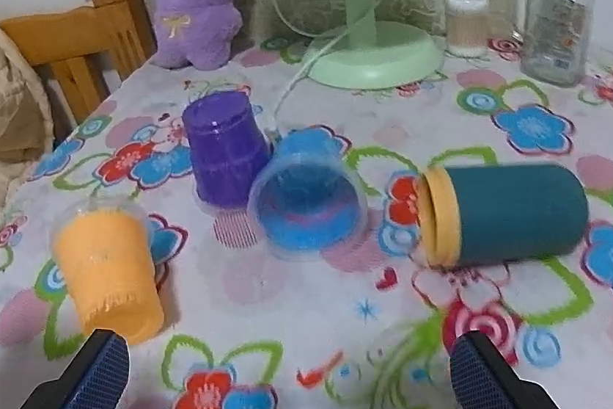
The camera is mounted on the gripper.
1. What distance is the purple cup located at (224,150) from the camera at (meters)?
Somewhere near 0.328 meters.
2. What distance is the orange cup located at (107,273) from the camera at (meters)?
Somewhere near 0.256 meters.
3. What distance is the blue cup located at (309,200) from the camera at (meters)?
Somewhere near 0.352 meters.
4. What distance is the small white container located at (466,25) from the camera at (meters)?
Somewhere near 0.483 meters.
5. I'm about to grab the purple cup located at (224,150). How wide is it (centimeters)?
About 6.0 centimeters, judging by the image.
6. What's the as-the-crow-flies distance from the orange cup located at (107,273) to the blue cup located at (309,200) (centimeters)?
Approximately 16.4 centimeters.
